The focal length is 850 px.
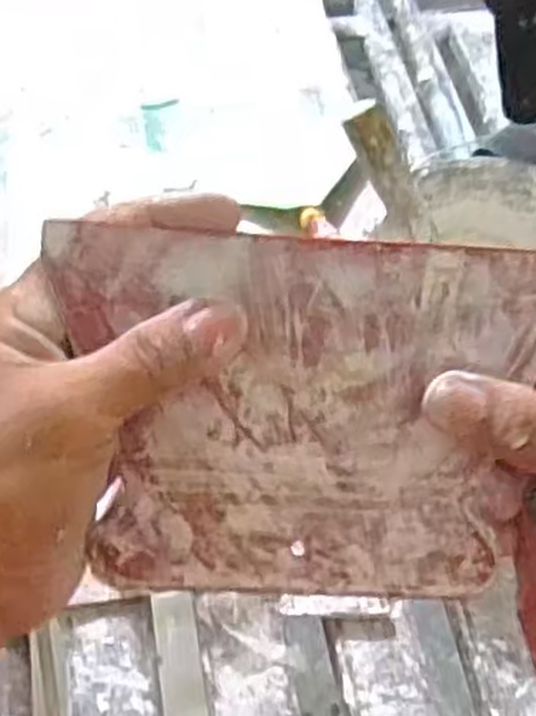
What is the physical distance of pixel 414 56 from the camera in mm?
1086

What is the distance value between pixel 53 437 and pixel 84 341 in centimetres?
4.9

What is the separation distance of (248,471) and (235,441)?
11mm

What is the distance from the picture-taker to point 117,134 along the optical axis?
3.202 feet

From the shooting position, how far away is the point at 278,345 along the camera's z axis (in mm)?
282

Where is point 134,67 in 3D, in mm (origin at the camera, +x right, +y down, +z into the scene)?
(-160, -349, 1047)

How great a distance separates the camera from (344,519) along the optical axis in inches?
11.29

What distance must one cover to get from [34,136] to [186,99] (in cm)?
17.7

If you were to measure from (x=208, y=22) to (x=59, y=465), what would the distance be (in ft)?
3.145

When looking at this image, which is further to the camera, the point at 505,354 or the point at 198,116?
the point at 198,116

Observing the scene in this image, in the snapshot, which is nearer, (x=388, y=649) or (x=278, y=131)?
(x=388, y=649)

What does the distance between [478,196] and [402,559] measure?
1.795ft

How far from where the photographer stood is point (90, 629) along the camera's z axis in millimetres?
672

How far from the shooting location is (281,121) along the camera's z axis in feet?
3.201

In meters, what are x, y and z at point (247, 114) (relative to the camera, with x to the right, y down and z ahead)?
(-0.023, -0.278, 0.989)

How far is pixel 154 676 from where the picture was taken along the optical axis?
0.655 metres

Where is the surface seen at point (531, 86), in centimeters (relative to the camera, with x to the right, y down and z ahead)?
(22.9, -23.6, 74.4)

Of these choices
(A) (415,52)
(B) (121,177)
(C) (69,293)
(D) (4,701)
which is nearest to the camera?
(C) (69,293)

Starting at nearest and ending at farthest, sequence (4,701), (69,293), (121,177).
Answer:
(69,293), (4,701), (121,177)

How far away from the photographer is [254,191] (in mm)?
922

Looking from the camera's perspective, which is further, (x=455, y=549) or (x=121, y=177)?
(x=121, y=177)

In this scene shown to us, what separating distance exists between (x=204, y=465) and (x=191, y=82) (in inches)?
32.88

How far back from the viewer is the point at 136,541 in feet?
0.935
